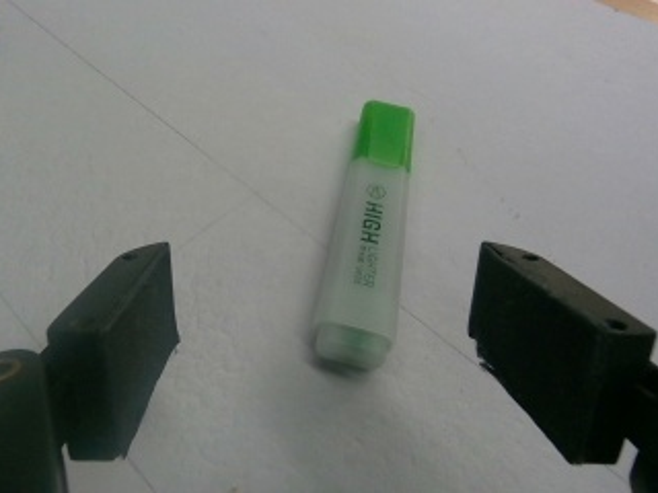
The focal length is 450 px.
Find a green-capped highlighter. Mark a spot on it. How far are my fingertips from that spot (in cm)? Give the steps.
Where the fingertips would meet: pixel (318, 272), depth ≈ 11.2 cm
Green-capped highlighter: pixel (358, 302), depth ≈ 13.8 cm
Ahead = object depth - fingertip depth = 13.8 - 11.2 = 2.6 cm
Right of the fingertips ≈ 1.5 cm
Down from the fingertips ≈ 1.1 cm
Distance = √(ahead² + right² + down²) = √(2.6² + 1.5² + 1.1²) = 3.2 cm
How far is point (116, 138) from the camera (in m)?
0.19
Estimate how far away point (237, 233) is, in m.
0.17
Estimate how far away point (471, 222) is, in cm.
18.1
